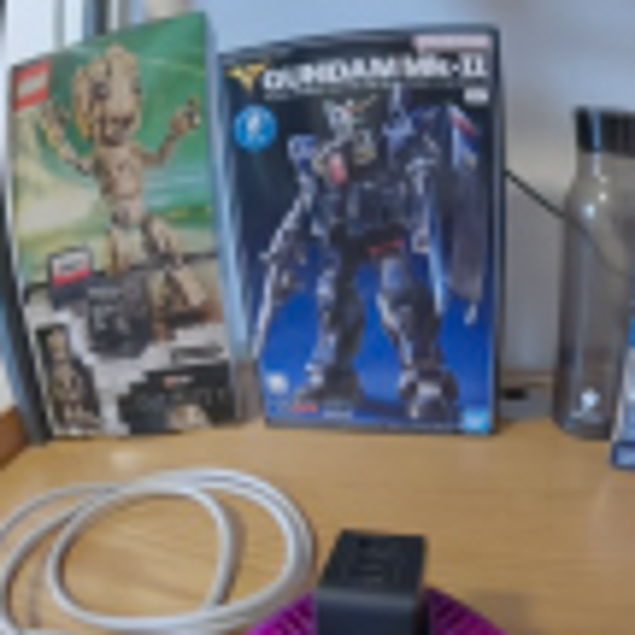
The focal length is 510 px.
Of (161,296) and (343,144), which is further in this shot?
(161,296)

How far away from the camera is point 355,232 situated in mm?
350

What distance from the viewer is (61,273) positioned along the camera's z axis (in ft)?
1.334

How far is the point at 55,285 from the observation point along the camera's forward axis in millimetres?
409

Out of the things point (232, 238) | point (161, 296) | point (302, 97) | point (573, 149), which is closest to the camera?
point (302, 97)

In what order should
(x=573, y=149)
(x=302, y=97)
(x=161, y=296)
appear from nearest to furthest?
(x=302, y=97) → (x=161, y=296) → (x=573, y=149)

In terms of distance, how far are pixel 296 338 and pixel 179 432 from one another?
143 millimetres

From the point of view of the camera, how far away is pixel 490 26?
28.0 centimetres

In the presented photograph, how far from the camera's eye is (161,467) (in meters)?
0.384

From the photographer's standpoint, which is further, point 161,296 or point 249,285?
point 161,296

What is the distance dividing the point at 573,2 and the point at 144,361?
1.773ft

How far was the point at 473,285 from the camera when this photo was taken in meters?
0.341

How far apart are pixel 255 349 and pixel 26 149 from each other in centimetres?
27.8

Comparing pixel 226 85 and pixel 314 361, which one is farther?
pixel 314 361

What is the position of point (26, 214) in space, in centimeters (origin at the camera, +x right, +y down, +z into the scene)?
(-25.8, -9.9, 39.6)

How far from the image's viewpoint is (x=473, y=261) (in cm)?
33.6

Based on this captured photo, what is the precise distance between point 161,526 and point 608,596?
278 mm

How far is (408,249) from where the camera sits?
345 mm

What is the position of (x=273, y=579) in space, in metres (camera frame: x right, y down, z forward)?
(-0.027, 0.142, 0.257)

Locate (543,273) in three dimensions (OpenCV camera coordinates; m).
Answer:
(0.230, -0.051, 0.492)

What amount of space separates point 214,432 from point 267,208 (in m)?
0.197

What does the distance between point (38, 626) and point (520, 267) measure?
1.685 feet

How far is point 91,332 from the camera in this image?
41.6 cm
